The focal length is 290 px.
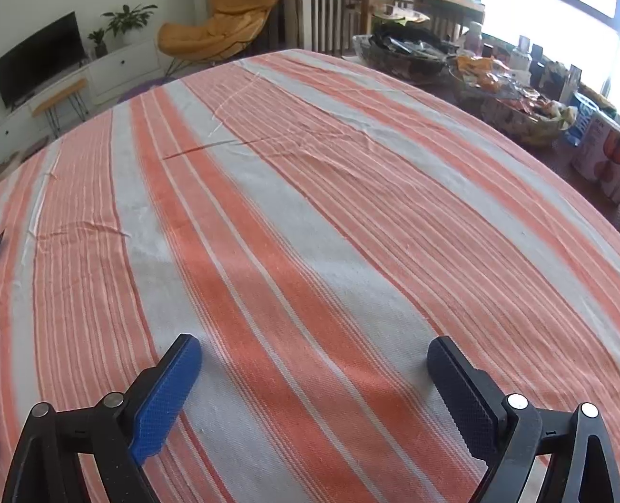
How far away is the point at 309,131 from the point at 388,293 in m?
0.150

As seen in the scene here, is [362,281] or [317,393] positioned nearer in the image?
[317,393]

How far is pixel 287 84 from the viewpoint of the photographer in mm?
293

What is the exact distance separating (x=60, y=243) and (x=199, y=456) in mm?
177

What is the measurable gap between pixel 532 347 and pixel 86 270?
0.821 ft

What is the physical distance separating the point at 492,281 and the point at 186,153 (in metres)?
0.228

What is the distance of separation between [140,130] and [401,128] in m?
0.253

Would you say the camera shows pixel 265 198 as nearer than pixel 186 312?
No

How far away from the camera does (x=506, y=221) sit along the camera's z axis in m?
0.159

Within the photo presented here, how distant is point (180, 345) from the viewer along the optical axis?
0.100 metres

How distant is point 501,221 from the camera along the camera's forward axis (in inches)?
6.25

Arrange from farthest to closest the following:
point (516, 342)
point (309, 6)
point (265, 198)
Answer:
point (309, 6), point (265, 198), point (516, 342)

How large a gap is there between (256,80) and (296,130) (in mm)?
150

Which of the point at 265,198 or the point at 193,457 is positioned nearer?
the point at 193,457

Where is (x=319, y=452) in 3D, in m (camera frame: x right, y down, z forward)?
(0.003, 0.074, 0.089)

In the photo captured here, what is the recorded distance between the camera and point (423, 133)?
22.2 centimetres

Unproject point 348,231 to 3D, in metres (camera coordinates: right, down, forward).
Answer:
(0.020, -0.011, 0.154)

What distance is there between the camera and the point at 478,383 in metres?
0.072

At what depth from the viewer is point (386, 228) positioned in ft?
0.510

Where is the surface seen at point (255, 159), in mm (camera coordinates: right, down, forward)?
(-39, -66, 198)

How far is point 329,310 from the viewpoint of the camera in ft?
0.414

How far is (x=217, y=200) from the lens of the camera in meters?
0.172

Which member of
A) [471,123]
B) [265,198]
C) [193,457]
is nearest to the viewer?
[193,457]
